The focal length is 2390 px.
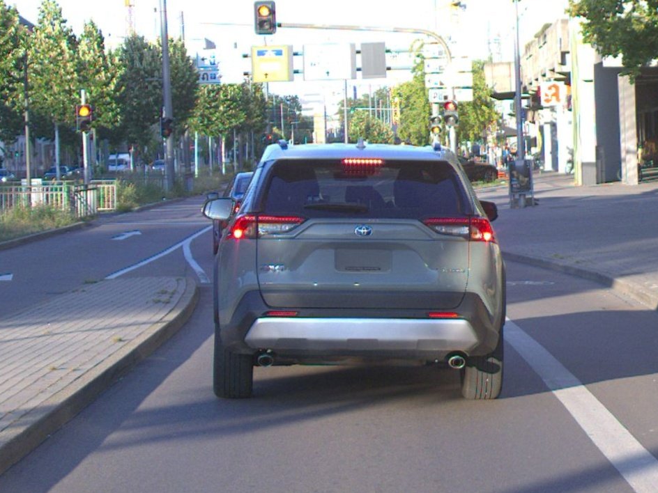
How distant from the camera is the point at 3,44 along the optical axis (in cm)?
5612

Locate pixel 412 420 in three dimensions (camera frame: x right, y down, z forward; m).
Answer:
(0.50, 1.05, 14.44)

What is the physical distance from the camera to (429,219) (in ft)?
46.8

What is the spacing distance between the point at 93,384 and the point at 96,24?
61920mm

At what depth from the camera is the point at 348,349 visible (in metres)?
14.1

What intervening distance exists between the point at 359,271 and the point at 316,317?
378mm

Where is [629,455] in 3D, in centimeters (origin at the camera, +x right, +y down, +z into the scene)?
(161, 112, 1281)

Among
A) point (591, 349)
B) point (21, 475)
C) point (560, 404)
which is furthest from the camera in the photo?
point (591, 349)

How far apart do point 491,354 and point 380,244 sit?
959 millimetres

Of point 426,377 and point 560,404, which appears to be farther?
point 560,404

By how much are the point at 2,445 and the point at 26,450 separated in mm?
296

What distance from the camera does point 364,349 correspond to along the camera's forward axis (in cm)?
1410

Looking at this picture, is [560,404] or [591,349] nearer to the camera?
[560,404]

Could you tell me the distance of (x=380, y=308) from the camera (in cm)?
1416

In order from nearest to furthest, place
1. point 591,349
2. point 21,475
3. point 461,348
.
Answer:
point 21,475
point 461,348
point 591,349

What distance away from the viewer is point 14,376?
16275mm

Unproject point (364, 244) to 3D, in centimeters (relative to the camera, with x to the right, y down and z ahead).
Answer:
(21, -1, 1414)

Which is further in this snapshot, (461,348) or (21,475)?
(461,348)

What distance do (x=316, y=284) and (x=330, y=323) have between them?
0.25 metres

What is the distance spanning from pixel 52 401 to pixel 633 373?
531 centimetres

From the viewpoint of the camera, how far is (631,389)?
16679 millimetres

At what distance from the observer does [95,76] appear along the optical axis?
76074 millimetres

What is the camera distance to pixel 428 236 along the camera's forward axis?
14.2 metres
